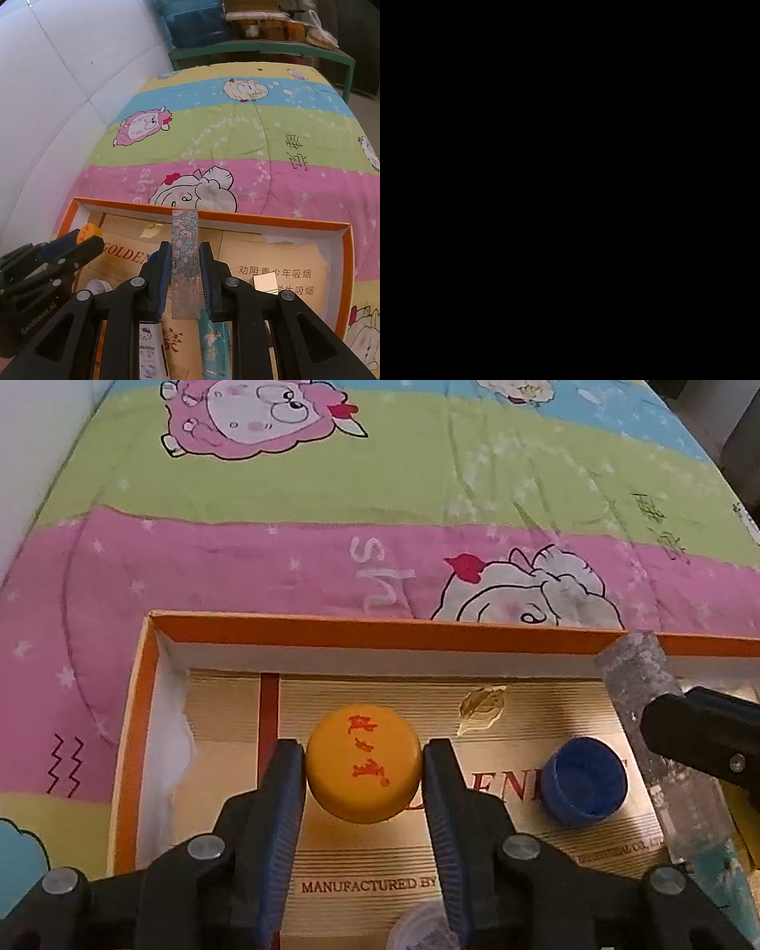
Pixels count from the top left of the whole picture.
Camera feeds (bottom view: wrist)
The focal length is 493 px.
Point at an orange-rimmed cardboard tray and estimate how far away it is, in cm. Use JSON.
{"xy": [394, 631], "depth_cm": 15.0}
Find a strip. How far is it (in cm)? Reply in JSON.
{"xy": [644, 675], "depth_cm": 14.5}
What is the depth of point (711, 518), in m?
0.289
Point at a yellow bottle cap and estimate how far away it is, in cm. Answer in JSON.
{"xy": [363, 762], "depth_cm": 11.5}
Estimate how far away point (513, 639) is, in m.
0.158
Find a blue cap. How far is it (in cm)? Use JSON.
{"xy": [586, 779], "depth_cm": 15.2}
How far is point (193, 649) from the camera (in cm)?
14.9
